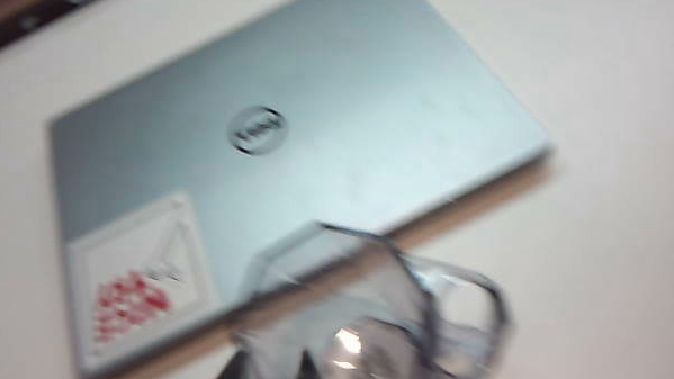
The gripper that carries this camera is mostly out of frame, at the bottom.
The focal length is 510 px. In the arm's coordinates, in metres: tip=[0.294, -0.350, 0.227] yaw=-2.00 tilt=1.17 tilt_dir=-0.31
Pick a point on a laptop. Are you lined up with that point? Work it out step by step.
Laptop: at (342, 110)
Spot straight below the gripper: below the image
Error right in the image ~ -0.022 m
Error up in the image ~ 0.221 m
Image right, in the arm's axes = (cos(yaw), sin(yaw)) = (cos(-2.00), sin(-2.00)) = (-0.416, -0.909)
Image up, in the arm's axes = (-sin(yaw), cos(yaw)) = (0.909, -0.416)
Move = error right * image right + error up * image up = -0.022 * (-0.416, -0.909) + 0.221 * (0.909, -0.416) = (0.210, -0.072) m
Target = tip + move = (0.294, -0.350) + (0.210, -0.072) = (0.504, -0.422) m
Distance to move = sqrt(0.210**2 + (-0.072)**2) = 0.222 m
Lined up (within 0.02 m)? 0.222 >= 0.02, so no
